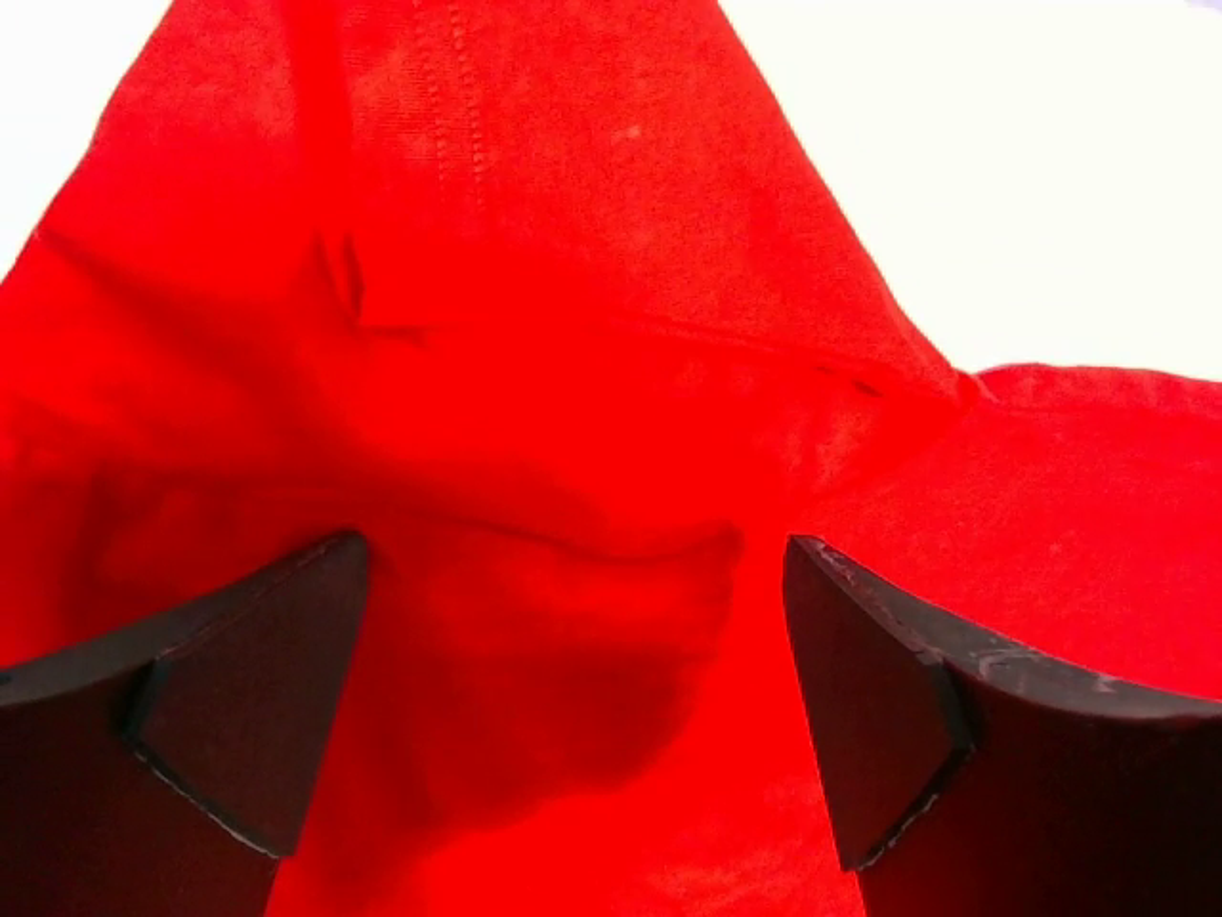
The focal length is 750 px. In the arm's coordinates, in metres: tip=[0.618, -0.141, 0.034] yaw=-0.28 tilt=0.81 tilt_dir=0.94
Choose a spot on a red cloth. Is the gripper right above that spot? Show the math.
Red cloth: pixel (499, 287)
Spot straight below the gripper: (563, 544)
Gap right in the picture ≈ -0.013 m
Gap up in the picture ≈ 0.051 m
Picture right, in the arm's axes = (cos(yaw), sin(yaw)) = (cos(-0.28), sin(-0.28)) = (0.961, -0.276)
Picture up, in the arm's axes = (-sin(yaw), cos(yaw)) = (0.276, 0.961)
Move = gap right × picture right + gap up × picture up = -0.013 × (0.961, -0.276) + 0.051 × (0.276, 0.961) = (0.002, 0.053) m
Goal = tip + move = (0.618, -0.141) + (0.002, 0.053) = (0.620, -0.088) m
Distance to move = √(0.002² + 0.053²) = 0.053 m
Lined up (within 0.02 m)? 0.053 ≥ 0.02, so no
